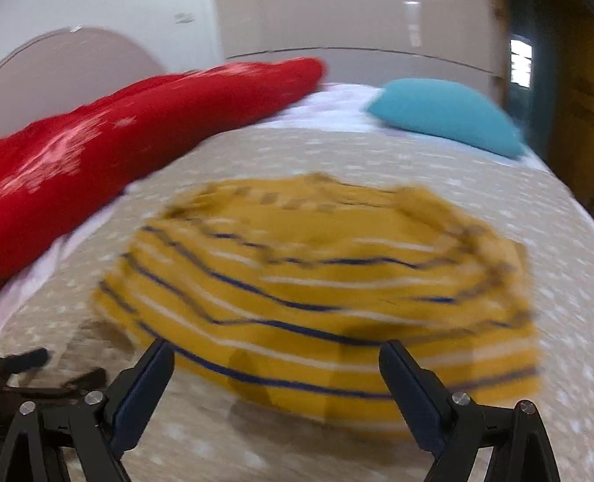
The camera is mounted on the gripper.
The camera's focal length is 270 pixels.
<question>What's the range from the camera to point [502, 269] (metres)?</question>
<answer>0.176</answer>
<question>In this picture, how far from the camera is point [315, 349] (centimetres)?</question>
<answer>17.2</answer>
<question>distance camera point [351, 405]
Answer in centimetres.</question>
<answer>14.4</answer>
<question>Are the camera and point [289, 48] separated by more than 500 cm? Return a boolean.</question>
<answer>false</answer>
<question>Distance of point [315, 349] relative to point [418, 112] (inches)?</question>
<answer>26.2</answer>
